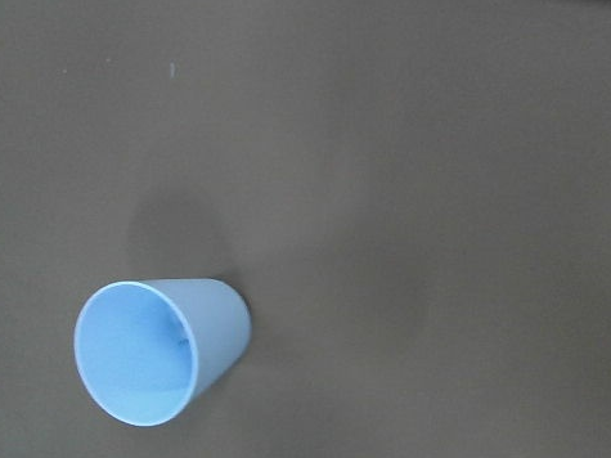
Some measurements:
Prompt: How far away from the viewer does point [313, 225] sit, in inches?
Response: 13.8 in.

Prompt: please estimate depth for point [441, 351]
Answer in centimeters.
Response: 32.6 cm.

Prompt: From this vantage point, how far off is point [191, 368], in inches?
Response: 14.4 in.

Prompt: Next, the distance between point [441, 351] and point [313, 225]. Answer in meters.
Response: 0.101 m.

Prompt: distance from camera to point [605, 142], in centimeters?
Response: 29.2 cm.

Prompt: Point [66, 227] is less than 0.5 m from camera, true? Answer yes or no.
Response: Yes.

